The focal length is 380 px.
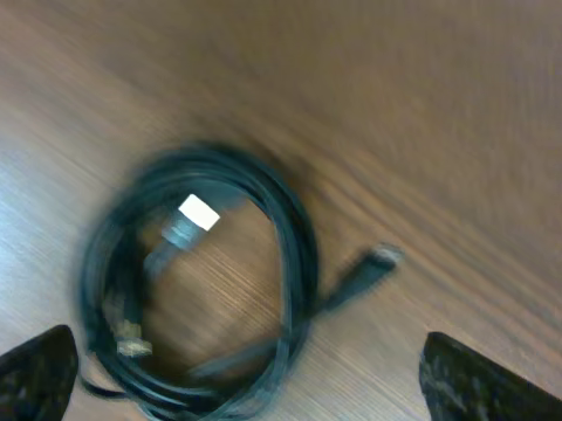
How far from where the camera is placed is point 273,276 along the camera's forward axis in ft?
0.744

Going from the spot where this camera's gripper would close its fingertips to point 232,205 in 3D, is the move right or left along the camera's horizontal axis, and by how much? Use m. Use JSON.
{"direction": "left", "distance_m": 0.022}

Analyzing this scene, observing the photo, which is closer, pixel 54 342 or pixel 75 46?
pixel 54 342

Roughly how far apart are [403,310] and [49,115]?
0.833ft

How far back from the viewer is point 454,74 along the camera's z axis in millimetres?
236

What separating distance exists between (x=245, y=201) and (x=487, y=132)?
0.149 m

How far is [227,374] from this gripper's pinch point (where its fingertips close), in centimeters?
14.3

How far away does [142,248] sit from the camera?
8.96 inches

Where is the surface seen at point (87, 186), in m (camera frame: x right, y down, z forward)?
(-0.124, -0.015, 0.234)

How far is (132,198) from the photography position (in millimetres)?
220

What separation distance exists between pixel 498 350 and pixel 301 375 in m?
0.111

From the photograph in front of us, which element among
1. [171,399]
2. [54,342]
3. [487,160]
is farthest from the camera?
[487,160]

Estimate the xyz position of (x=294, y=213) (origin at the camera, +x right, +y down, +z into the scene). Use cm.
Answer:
(0.7, 0.2, 21.7)

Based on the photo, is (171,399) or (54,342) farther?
(171,399)

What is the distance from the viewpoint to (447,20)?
0.783 ft

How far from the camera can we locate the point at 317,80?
0.237 metres

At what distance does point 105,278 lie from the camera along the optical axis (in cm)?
21.2

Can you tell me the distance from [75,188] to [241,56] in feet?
0.447

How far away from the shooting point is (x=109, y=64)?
0.241 meters

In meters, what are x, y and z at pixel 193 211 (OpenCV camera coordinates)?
(-0.052, 0.000, 0.221)

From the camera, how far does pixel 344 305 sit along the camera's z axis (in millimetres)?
225

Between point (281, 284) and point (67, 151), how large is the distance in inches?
6.39

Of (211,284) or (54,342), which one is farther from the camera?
(211,284)

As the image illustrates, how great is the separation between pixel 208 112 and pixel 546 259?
21.4cm

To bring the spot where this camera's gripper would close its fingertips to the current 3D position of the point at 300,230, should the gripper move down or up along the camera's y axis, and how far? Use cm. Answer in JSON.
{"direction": "up", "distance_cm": 2.3}

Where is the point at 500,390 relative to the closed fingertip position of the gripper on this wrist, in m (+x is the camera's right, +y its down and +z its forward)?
(0.046, -0.003, -0.026)

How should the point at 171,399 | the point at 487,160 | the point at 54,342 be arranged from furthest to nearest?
the point at 487,160 → the point at 171,399 → the point at 54,342
